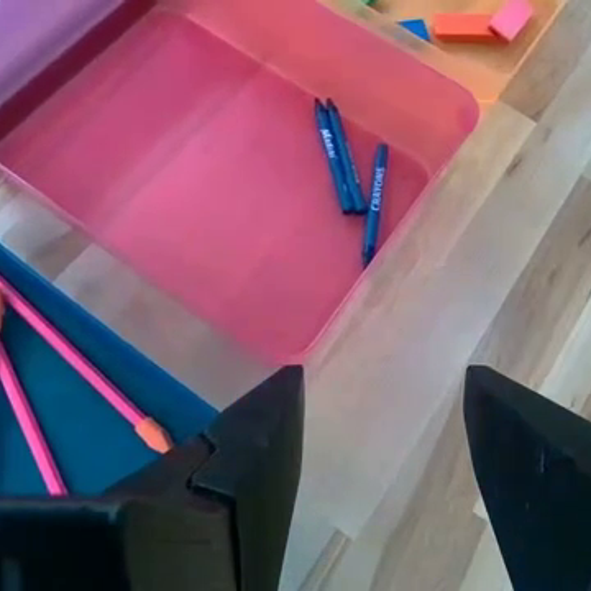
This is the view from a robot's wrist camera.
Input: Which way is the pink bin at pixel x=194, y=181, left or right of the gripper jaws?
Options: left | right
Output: left
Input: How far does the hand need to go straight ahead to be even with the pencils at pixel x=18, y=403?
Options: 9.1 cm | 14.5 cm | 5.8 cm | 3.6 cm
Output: 14.5 cm
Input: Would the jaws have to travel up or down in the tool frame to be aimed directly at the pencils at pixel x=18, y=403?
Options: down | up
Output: down
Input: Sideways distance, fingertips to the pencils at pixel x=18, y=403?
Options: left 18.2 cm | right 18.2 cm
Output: left 18.2 cm
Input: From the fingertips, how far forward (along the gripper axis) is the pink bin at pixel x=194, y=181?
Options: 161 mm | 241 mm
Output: 241 mm
